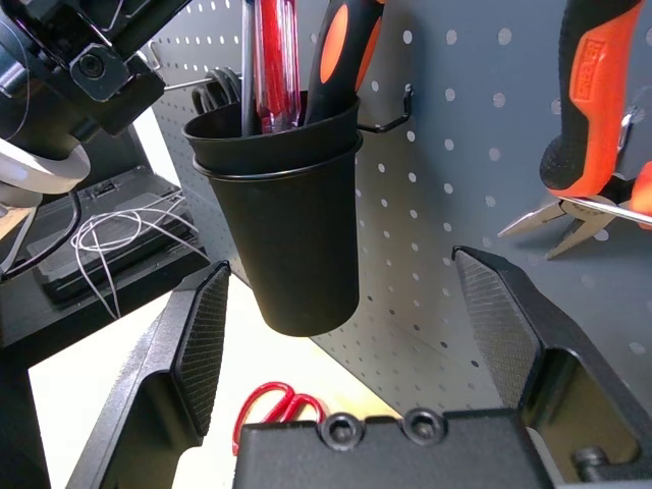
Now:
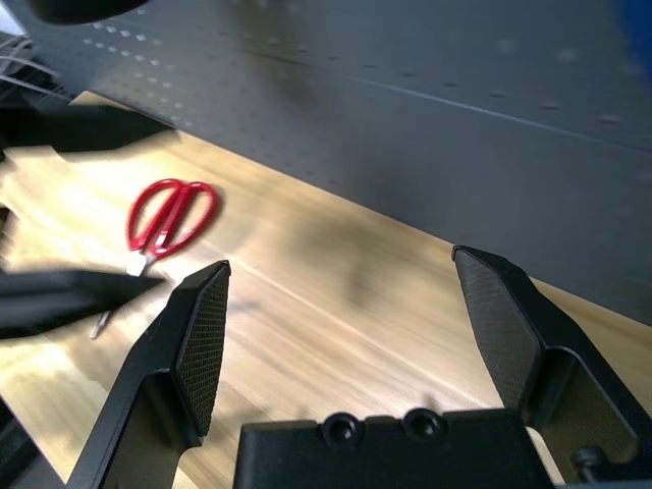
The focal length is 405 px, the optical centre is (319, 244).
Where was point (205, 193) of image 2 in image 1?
[313, 406]
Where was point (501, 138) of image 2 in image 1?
out of view
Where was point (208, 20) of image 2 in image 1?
[361, 287]
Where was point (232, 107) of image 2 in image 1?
[357, 341]
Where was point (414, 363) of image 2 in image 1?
out of view
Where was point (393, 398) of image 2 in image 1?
out of view
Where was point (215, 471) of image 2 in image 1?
out of view
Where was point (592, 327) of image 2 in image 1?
out of view
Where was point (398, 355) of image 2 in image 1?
out of view
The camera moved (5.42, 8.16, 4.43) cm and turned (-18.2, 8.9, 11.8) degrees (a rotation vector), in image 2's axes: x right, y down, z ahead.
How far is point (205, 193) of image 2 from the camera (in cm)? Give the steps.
In image 1: (313, 406)
Lens distortion: small
With the camera's turn undone = (313, 406) rotated by (18.2, -8.9, -11.8) degrees = (271, 275)
Shift in y = 275 - 193 = 82 px
Pixels from centre = 275 - 244 = 31 px
Depth = (focal length * move down - pixels from centre * move ahead) / shift = (405 * 8.16 - 31 * 4.43) / 82 = (3304.8 - 137.33) / 82 = 3167.47 / 82 = 38.6 cm
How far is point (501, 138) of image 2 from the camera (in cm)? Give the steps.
In image 1: out of view, so can't triangulate
Estimated depth: about 21.4 cm
